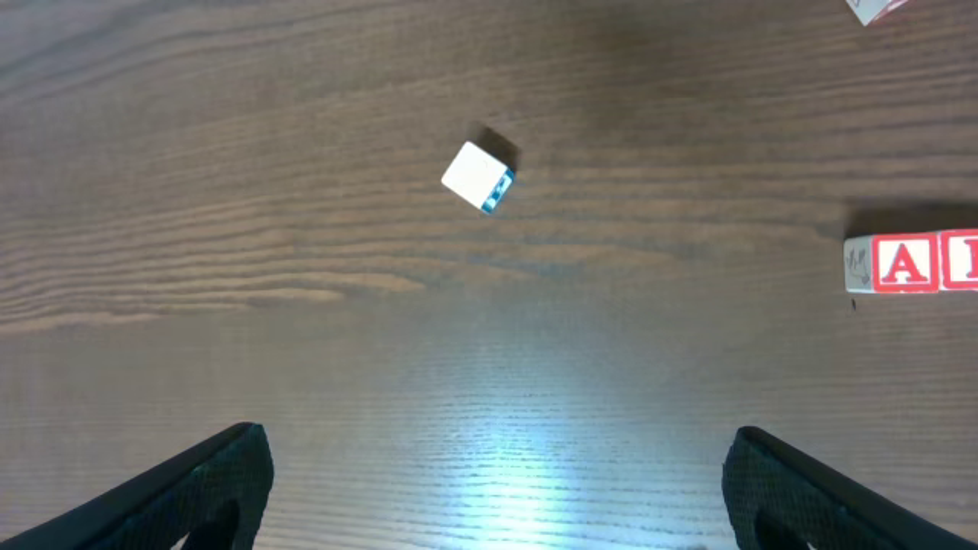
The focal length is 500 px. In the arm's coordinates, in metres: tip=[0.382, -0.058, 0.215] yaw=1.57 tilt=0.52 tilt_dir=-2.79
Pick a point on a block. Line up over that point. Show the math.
Block: pixel (477, 176)
Going straight down, the gripper lands at: (559, 340)
Error right in the picture ≈ -0.047 m
Error up in the picture ≈ 0.100 m
Picture right, in the arm's axes = (cos(yaw), sin(yaw)) = (cos(1.57), sin(1.57)) = (0.001, 1.000)
Picture up, in the arm's axes = (-sin(yaw), cos(yaw)) = (-1.000, 0.001)
Move = error right × picture right + error up × picture up = -0.047 × (0.001, 1.000) + 0.100 × (-1.000, 0.001) = (-0.100, -0.047) m
New position = tip + move = (0.382, -0.058) + (-0.100, -0.047) = (0.282, -0.105) m
Distance to move = √((-0.100)² + (-0.047)²) = 0.110 m
Lined up before the move (within 0.02 m)? 0.110 ≥ 0.02, so no
